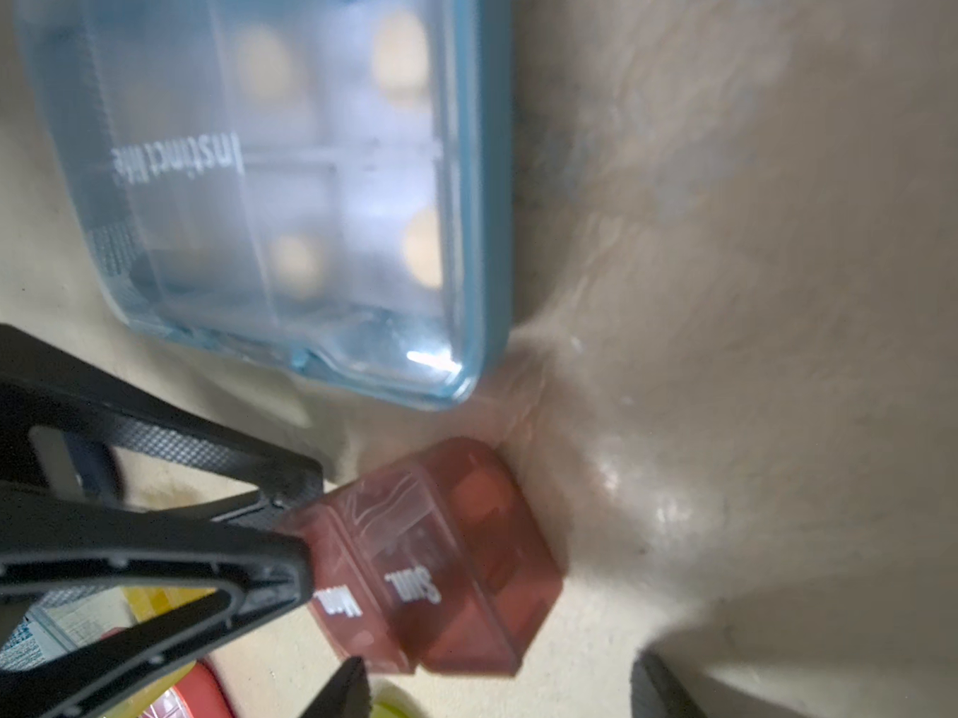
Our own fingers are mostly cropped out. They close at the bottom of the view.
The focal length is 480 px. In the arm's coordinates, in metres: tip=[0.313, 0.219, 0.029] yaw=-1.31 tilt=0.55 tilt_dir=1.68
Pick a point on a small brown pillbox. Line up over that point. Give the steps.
Small brown pillbox: at (448, 557)
Going straight down, the gripper lands at: (543, 631)
Error right in the picture ≈ -0.008 m
Error up in the picture ≈ 0.030 m
Picture right, in the arm's axes = (cos(yaw), sin(yaw)) = (cos(-1.31), sin(-1.31)) = (0.258, -0.966)
Picture up, in the arm's axes = (-sin(yaw), cos(yaw)) = (0.966, 0.258)
Move = error right × picture right + error up × picture up = -0.008 × (0.258, -0.966) + 0.030 × (0.966, 0.258) = (0.027, 0.015) m
Target = tip + move = (0.313, 0.219) + (0.027, 0.015) = (0.340, 0.234) m
Length of the move = √(0.027² + 0.015²) = 0.031 m
Already lined up (within 0.02 m)? 0.031 ≥ 0.02, so no
